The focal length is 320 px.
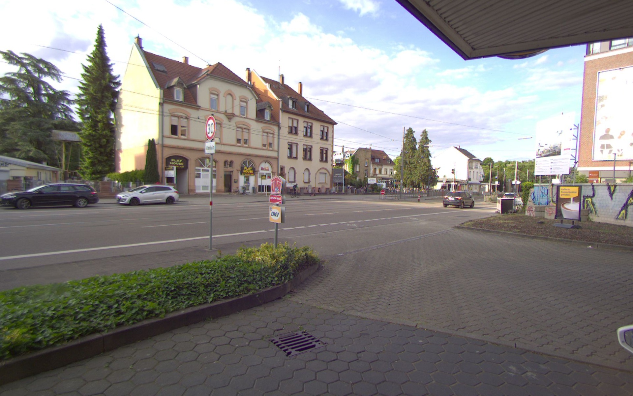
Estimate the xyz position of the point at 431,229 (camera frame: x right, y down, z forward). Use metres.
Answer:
(4.51, 1.12, 12.98)

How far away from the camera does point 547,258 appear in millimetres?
7234

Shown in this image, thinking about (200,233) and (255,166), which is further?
(255,166)

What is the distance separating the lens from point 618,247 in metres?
8.19

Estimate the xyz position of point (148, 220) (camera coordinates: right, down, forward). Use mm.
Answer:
(-7127, 793, 13588)

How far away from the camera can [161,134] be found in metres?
32.6

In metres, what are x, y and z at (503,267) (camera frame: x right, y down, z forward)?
(3.75, 1.30, 6.60)

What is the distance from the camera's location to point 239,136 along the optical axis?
40.1 m

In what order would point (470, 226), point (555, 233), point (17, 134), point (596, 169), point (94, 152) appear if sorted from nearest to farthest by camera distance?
point (555, 233) → point (470, 226) → point (596, 169) → point (94, 152) → point (17, 134)

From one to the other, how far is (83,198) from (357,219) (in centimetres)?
1809

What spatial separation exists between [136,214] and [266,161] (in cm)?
2857

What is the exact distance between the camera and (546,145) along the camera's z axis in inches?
711

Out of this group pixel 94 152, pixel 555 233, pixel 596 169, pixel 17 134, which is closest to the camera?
pixel 555 233

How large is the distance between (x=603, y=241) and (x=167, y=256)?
11.0 m

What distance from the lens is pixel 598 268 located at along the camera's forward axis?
6272mm

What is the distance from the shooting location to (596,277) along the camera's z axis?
5664mm

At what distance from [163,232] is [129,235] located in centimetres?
101

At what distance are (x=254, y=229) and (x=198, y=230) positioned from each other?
2.00 m

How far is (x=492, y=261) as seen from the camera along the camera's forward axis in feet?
23.4

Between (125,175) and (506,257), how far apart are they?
119ft

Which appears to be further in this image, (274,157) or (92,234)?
(274,157)

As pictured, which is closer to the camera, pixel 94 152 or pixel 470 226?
pixel 470 226

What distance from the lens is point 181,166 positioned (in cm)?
3584
